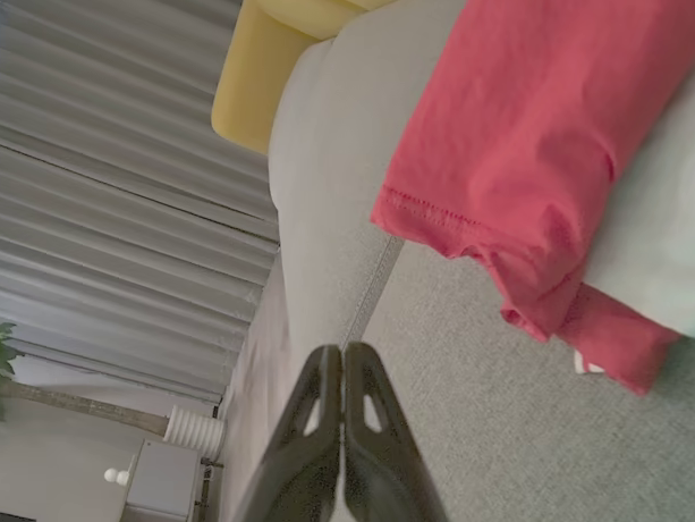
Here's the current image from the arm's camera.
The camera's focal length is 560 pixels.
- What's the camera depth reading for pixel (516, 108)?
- 190 millimeters.
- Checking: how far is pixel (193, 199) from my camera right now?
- 3693 millimeters.
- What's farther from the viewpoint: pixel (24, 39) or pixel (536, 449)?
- Pixel (24, 39).
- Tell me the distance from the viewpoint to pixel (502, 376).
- 222 millimeters.
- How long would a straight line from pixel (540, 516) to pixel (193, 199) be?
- 3707 millimeters.
